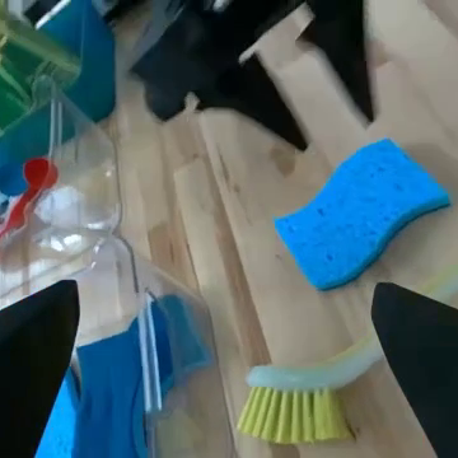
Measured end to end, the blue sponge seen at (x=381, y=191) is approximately 104 mm.
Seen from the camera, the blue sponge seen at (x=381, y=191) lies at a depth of 285 mm.
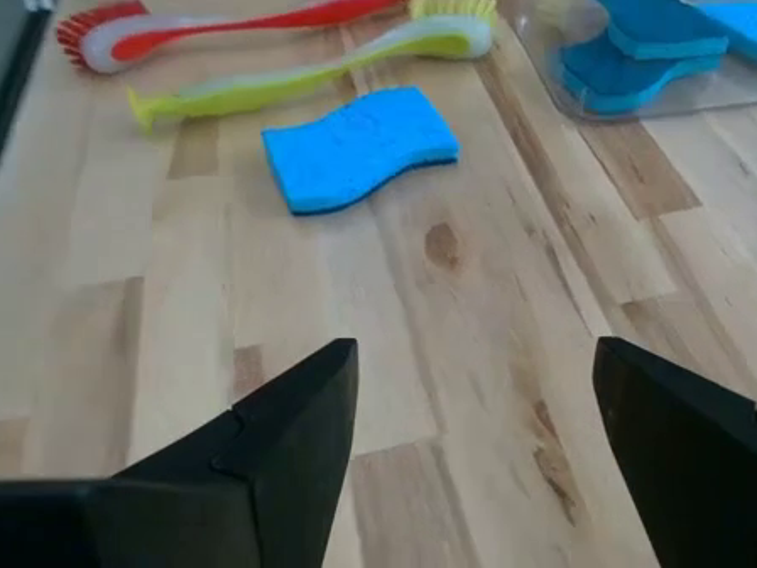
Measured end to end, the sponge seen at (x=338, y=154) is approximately 105 mm.
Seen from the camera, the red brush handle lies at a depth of 419 mm.
